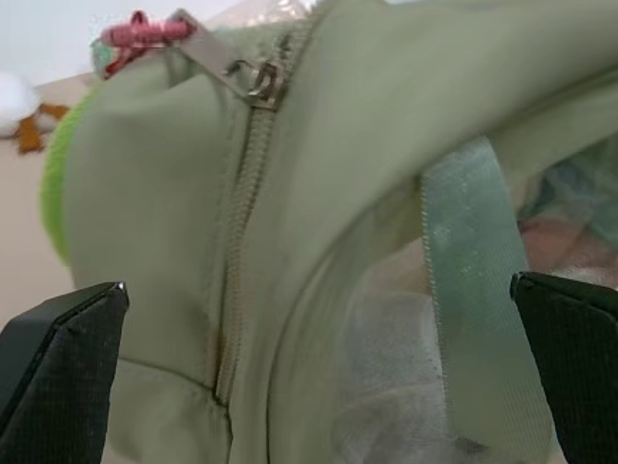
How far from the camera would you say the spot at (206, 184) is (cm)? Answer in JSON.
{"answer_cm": 12.6}
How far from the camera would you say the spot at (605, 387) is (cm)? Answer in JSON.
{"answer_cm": 7.8}
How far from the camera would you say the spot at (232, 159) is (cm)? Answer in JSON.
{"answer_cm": 12.3}
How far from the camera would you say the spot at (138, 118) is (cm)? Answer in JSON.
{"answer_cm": 13.0}
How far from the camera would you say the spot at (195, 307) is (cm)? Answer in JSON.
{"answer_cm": 12.8}
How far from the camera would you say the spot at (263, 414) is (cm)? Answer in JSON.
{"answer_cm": 11.6}
